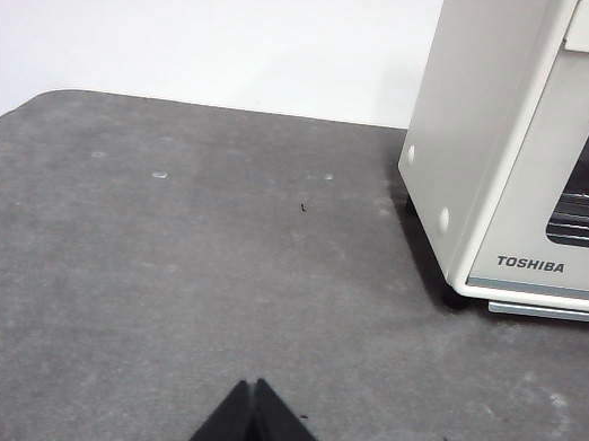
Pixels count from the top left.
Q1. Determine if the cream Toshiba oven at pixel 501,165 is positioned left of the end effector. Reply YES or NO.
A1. NO

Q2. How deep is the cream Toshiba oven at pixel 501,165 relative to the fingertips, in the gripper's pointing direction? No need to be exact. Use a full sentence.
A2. Only counting the approach direction, the cream Toshiba oven at pixel 501,165 is forward of the fingertip plane by 186 millimeters.

